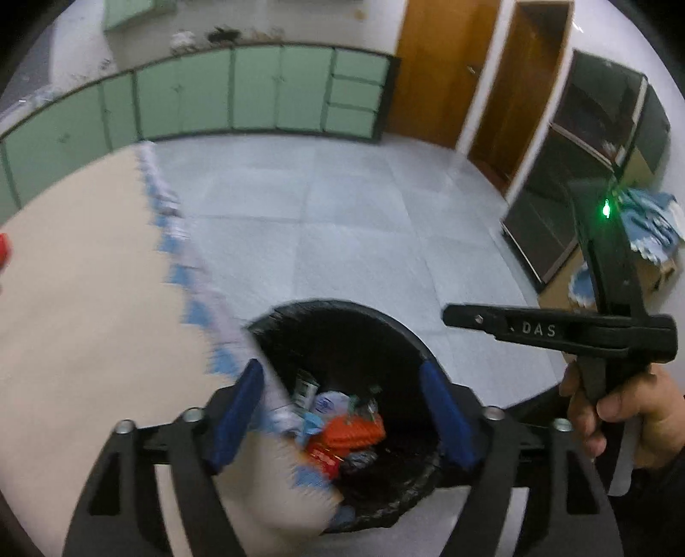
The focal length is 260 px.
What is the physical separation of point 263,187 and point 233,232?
14.23 inches

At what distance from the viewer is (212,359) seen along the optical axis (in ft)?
0.381

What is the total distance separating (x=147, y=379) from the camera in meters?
0.101

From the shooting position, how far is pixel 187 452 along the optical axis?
2.07 inches

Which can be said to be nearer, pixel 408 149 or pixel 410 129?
pixel 408 149

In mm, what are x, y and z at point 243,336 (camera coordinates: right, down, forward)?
(-53, 24, 133)

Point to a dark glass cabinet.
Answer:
(577,171)

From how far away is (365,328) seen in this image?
1.373ft

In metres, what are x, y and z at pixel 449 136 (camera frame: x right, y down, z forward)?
(1.058, -1.539, 2.128)

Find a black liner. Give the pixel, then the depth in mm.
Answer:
(342, 317), 412 mm

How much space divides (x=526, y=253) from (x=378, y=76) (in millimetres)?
1476

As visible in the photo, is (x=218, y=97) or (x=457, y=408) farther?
(x=218, y=97)

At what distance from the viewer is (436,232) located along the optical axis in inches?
43.91

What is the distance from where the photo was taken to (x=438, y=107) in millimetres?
1897

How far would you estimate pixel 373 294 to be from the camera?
82.1cm

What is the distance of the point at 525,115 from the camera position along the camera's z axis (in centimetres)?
165.8

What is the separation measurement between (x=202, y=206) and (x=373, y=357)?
99.9 cm

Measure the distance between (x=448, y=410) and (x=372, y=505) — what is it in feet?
0.902

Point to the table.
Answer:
(77,300)

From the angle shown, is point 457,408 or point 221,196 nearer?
point 457,408
